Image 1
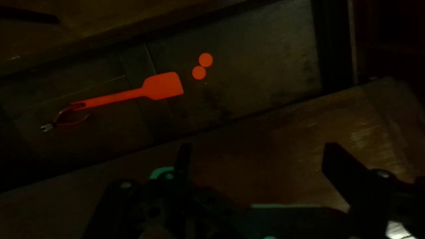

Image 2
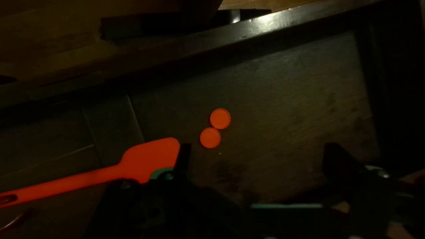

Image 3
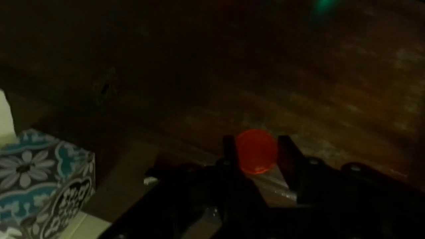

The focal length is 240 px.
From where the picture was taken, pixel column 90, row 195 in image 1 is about 19 inches away.
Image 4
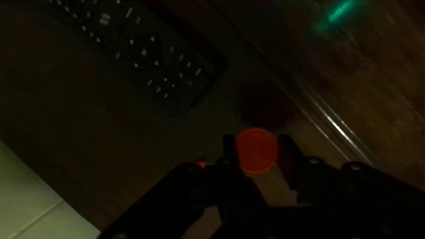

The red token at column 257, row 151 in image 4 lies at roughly 7 inches from the camera.
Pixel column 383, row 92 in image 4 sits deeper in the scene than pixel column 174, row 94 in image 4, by 1 inch.
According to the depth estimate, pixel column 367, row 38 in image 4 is 8 inches from the camera.
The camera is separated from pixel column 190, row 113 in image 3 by 13 inches.
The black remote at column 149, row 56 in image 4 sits 7 inches from the camera.
